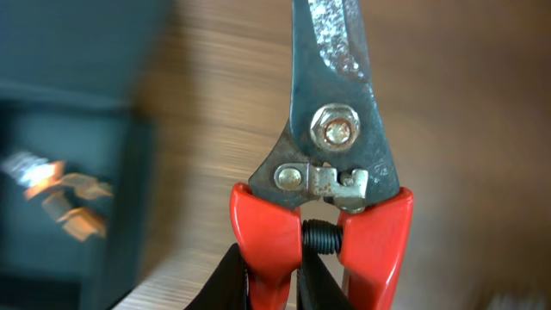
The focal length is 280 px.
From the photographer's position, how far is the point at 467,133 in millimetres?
301

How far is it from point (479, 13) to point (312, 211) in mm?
285

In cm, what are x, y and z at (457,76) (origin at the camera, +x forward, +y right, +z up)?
(30.4, 20.3, 8.6)

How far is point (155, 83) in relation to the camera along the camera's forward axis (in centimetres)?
30.5

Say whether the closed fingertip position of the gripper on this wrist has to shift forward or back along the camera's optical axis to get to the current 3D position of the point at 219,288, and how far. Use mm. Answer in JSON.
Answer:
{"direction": "back", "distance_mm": 32}

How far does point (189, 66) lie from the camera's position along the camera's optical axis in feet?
1.003

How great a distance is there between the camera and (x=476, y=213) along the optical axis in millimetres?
298

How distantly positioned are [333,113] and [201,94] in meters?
0.254

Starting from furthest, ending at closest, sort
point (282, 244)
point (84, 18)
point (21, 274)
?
point (21, 274), point (84, 18), point (282, 244)

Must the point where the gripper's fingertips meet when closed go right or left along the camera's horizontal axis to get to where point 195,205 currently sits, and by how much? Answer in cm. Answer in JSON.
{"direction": "left", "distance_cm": 8.3}

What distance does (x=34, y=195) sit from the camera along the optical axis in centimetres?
30.0

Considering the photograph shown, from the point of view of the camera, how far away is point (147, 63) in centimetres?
30.6

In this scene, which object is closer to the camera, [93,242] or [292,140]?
[292,140]

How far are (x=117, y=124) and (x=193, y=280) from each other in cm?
18.7

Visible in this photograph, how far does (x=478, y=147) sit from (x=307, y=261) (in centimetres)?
31.2

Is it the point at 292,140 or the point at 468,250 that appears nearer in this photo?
the point at 292,140

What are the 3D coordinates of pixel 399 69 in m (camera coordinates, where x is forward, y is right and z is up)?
(0.304, 0.138, 0.093)

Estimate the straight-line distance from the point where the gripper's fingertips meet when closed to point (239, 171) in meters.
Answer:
0.210

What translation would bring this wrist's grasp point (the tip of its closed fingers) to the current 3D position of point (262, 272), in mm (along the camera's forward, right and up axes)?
(-13, -3, 0)

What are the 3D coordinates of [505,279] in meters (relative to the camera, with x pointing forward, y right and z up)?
(0.295, 0.248, -0.133)

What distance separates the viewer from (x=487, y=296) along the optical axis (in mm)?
295

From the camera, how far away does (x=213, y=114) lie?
0.997 feet

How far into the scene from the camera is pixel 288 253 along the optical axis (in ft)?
0.264

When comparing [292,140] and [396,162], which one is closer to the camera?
[292,140]

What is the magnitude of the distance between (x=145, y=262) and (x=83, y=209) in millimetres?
85

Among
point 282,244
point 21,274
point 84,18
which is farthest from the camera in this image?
point 21,274

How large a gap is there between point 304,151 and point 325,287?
0.115 feet
